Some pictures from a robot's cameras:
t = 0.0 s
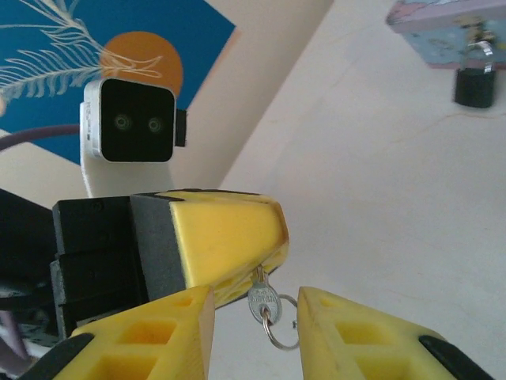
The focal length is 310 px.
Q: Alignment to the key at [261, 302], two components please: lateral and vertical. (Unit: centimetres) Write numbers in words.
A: Right by zero centimetres and down by two centimetres.
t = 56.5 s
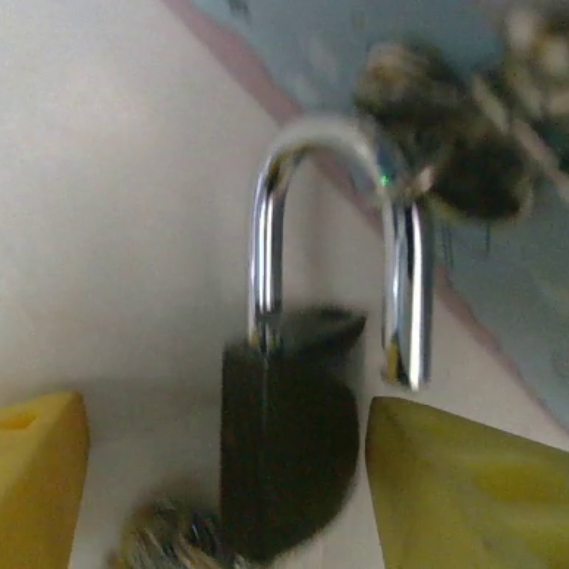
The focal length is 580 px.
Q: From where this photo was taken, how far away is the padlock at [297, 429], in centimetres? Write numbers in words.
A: Eight centimetres.
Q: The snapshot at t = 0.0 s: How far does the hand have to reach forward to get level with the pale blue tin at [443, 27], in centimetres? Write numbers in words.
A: Twenty-two centimetres.
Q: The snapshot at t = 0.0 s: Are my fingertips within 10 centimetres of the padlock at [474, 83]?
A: No.
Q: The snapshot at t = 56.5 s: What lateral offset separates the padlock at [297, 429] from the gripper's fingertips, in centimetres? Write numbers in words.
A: Right by one centimetre.
